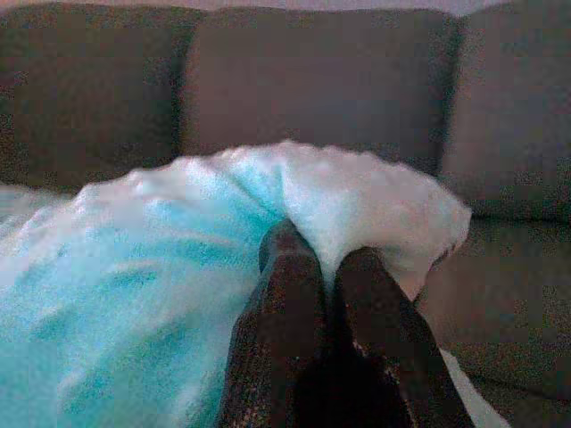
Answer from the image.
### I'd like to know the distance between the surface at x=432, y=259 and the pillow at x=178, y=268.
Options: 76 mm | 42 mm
76 mm

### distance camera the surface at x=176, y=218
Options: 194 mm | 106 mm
106 mm

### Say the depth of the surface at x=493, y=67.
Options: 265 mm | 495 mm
495 mm

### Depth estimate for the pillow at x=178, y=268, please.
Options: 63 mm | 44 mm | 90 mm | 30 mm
90 mm

